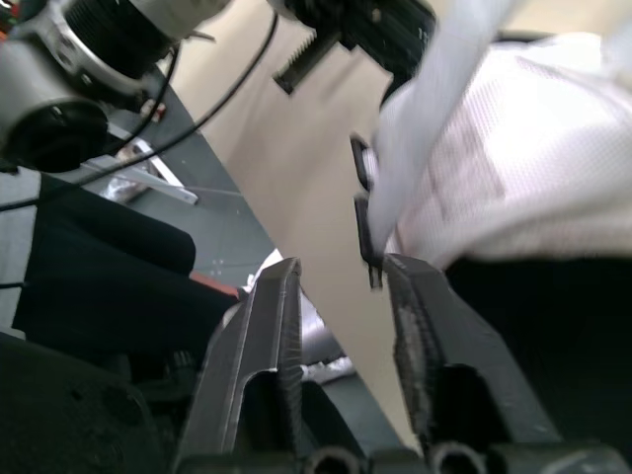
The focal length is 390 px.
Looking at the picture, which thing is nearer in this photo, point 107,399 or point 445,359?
point 445,359

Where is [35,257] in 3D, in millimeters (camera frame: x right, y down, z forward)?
(-374, 23, 506)

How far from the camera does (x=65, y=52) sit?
0.218 m

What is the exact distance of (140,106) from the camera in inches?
10.57

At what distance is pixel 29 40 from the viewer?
22.4 cm

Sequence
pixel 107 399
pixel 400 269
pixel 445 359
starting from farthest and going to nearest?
1. pixel 107 399
2. pixel 400 269
3. pixel 445 359

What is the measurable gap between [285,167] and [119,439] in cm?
18.3

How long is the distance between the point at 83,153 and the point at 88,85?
47 millimetres

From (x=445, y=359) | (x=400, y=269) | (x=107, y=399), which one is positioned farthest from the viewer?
(x=107, y=399)

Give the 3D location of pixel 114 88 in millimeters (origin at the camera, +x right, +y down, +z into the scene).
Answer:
(-125, -93, 235)

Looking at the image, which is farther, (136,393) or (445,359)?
(136,393)

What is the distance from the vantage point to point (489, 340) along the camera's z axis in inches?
2.57

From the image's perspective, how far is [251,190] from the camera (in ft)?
0.884

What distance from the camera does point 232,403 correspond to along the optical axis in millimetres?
57

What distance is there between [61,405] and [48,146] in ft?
0.494

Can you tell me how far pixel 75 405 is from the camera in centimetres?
20.3

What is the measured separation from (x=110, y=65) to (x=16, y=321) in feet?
1.275

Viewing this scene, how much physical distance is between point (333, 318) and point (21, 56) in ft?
0.767

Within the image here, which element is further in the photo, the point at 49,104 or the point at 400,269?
the point at 49,104

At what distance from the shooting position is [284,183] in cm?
25.1

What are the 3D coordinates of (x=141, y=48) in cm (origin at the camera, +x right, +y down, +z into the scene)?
(-10.4, -11.3, 22.6)

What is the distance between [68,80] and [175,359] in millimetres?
402

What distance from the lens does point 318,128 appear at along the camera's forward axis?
0.247 m
